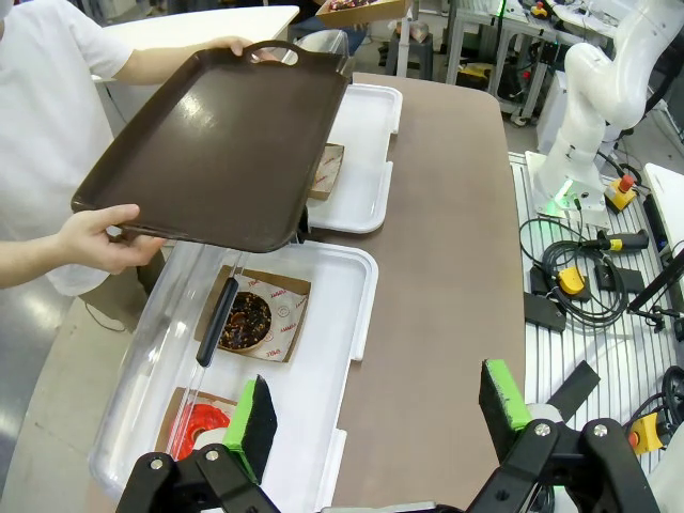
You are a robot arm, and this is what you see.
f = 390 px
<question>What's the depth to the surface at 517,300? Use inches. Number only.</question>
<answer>23.1</answer>
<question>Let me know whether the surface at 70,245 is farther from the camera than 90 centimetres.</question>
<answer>No</answer>
